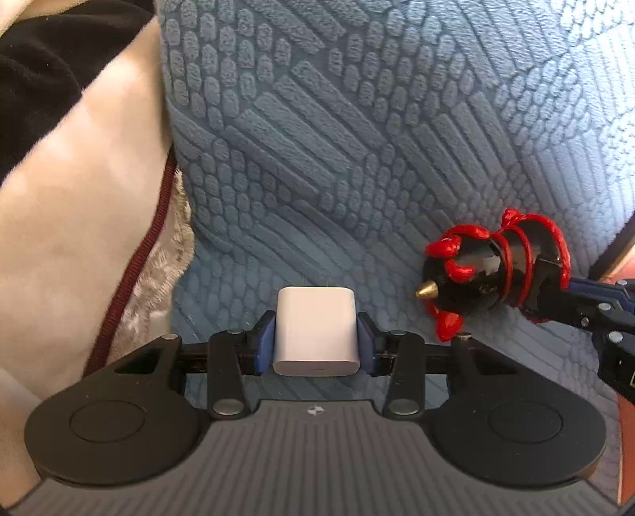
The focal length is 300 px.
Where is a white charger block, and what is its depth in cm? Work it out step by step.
Location: (316, 319)
Edge pixels: (316, 376), (317, 287)
Span in the image = √((317 − 316)² + (376 − 287)²) = 89 px
True span ≈ 4.2 cm
Depth = focal length × true span ÷ span in the image = 300 × 4.2 ÷ 89 = 14.2 cm
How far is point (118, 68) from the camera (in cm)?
8.7
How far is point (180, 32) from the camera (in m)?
0.086
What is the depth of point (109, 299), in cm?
9.8
